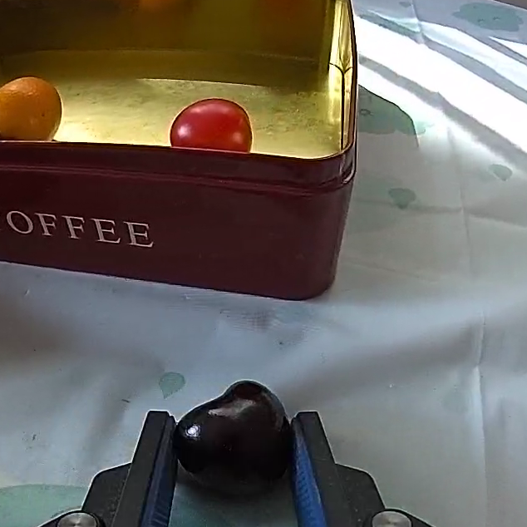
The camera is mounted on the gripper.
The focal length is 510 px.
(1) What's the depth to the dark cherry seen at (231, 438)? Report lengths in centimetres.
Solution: 11.1 cm from the camera.
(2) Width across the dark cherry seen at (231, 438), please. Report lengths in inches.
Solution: It measures about 1.0 in.
